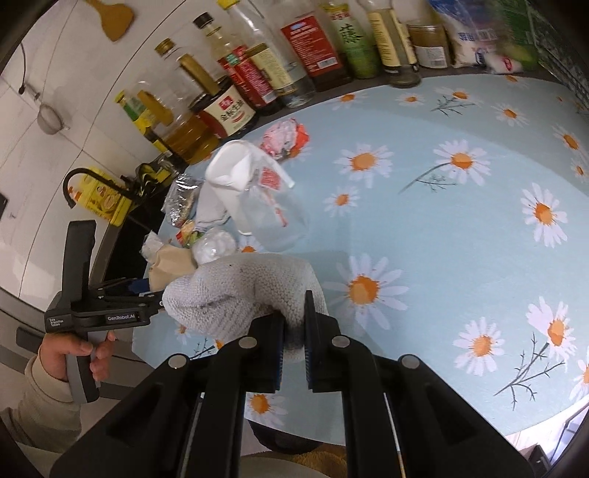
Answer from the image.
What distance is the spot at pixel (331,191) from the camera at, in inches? 9
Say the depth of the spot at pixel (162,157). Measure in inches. 18
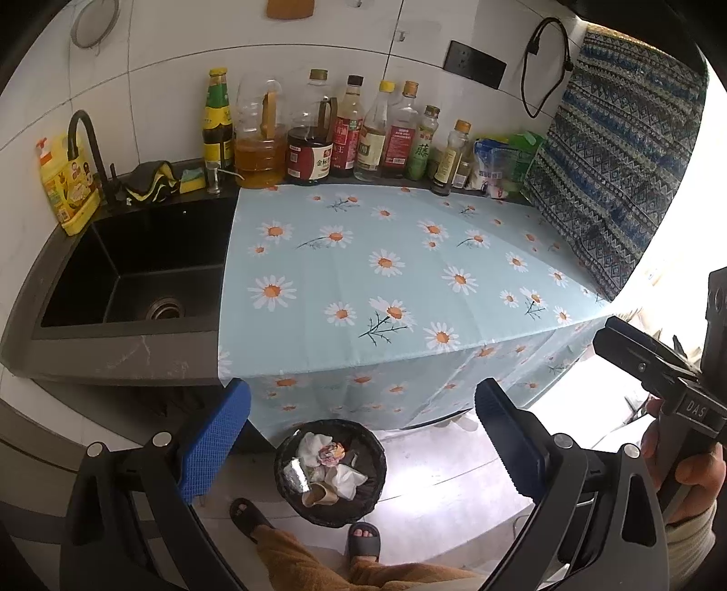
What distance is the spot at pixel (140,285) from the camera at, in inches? 22
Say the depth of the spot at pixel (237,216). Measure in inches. 19
